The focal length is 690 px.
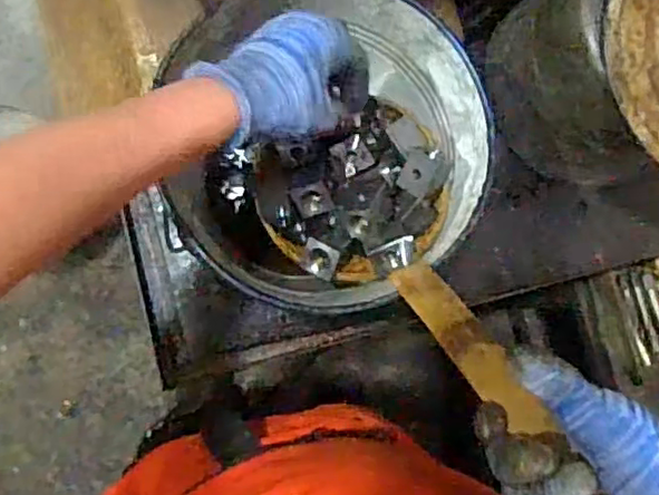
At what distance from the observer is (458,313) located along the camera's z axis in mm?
436

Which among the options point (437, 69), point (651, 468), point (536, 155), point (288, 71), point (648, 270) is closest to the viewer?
point (651, 468)

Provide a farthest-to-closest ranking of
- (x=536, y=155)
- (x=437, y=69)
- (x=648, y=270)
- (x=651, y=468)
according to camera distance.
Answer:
1. (x=648, y=270)
2. (x=536, y=155)
3. (x=437, y=69)
4. (x=651, y=468)

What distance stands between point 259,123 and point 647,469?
0.258 meters

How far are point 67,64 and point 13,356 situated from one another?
77.0 centimetres

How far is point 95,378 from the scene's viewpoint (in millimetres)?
1330

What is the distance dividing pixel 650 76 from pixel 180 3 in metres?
0.434

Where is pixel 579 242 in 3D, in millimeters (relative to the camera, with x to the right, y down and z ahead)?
(287, -6, 782)

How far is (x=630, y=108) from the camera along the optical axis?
57.7 centimetres

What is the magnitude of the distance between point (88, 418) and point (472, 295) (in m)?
0.861

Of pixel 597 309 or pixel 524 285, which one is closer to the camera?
pixel 524 285

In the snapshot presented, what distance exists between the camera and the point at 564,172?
0.761 m

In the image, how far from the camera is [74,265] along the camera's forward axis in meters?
1.317

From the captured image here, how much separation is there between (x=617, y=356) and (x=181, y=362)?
2.081 feet

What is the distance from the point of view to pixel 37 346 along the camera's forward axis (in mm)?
1319

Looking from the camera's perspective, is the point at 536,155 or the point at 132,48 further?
the point at 536,155

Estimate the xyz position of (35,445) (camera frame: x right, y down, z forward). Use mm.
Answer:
(-546, 367, 1322)

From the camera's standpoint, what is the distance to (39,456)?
4.338 ft

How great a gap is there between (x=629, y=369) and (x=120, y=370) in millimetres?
916

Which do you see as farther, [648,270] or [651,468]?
[648,270]

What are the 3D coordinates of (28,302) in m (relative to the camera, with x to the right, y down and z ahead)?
(-0.557, 0.101, 1.310)

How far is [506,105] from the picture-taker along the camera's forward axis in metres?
0.742

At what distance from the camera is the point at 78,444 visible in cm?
132.3
